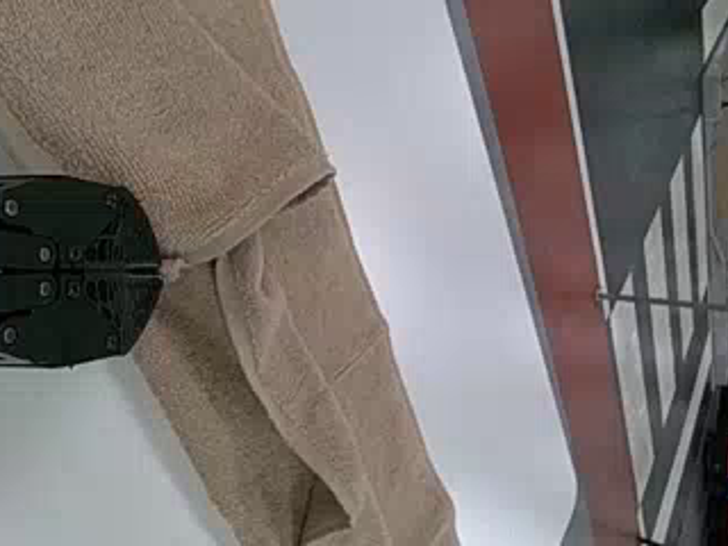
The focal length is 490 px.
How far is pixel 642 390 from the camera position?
176.09 inches

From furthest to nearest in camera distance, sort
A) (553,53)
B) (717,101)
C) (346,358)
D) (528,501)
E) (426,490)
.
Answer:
1. (717,101)
2. (553,53)
3. (528,501)
4. (426,490)
5. (346,358)

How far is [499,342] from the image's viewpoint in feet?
1.720

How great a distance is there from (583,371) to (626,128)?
5.808ft

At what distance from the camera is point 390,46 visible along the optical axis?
363 millimetres

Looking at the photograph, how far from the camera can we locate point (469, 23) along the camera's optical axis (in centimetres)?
195.4

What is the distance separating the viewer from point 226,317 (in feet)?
0.827

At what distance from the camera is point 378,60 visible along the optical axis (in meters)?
0.355

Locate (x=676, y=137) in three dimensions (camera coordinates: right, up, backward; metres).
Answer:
(2.941, 1.282, -4.854)

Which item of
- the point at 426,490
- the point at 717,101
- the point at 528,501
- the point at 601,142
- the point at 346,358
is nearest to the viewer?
the point at 346,358

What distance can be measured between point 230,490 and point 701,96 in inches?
268.93

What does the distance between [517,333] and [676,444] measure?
254.93 inches

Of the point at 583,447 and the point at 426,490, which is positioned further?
the point at 583,447

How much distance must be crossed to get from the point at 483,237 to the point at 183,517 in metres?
0.348

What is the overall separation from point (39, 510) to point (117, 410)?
0.175ft

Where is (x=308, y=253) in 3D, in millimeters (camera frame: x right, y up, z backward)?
(-36, 12, -315)

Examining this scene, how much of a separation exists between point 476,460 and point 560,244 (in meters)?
2.532

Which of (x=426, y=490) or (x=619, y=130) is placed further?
(x=619, y=130)

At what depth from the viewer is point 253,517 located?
0.279 m

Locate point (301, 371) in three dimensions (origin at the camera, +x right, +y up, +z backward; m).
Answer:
(-0.038, -0.059, -0.293)

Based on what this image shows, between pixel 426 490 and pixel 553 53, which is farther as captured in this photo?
pixel 553 53

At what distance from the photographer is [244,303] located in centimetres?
26.5

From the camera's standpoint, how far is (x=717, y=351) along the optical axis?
7.257m
